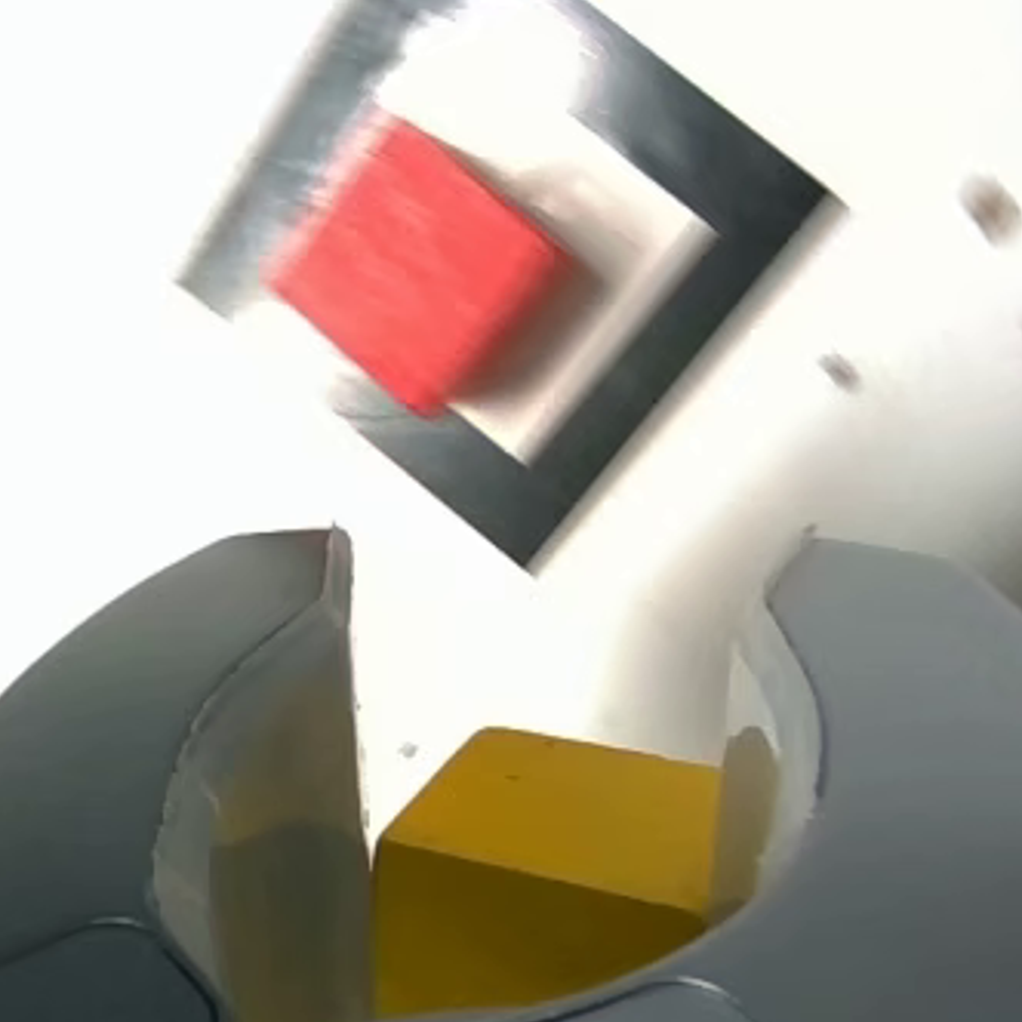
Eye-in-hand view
Q: Does a 1 in opening suffice to grasp the red cube across its width?
A: No
